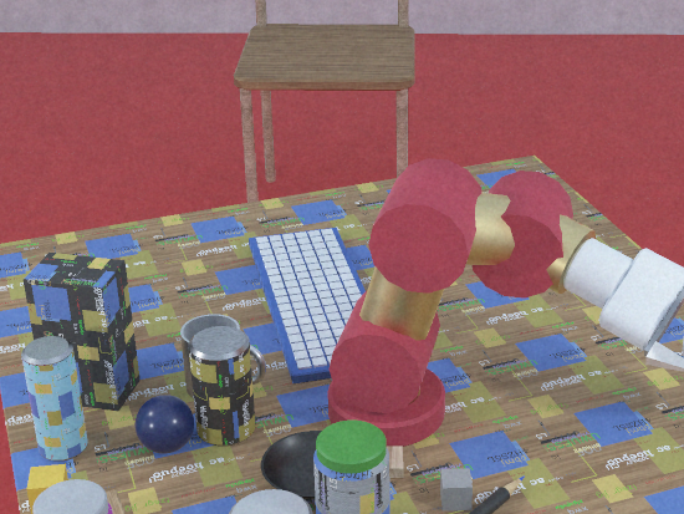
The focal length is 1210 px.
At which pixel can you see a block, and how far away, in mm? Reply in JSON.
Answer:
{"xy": [455, 489], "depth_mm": 1241}

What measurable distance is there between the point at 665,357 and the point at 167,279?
28.82 inches

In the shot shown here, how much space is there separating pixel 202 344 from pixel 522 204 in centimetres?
37.7

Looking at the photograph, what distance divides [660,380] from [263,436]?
18.96 inches

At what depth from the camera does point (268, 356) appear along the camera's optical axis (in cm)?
151.3

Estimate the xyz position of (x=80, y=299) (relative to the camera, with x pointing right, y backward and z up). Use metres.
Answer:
(-0.289, -1.355, -0.047)

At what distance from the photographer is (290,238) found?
68.72 inches

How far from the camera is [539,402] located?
141.4 centimetres

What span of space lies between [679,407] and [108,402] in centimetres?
66.3

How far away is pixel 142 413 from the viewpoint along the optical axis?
4.350 ft

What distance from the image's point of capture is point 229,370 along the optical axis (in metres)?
1.307

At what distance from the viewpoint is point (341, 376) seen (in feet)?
4.341

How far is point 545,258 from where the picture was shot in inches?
50.56

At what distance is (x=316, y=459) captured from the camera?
1.180 metres

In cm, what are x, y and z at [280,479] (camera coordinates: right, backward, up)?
(-6.6, -129.8, -23.7)
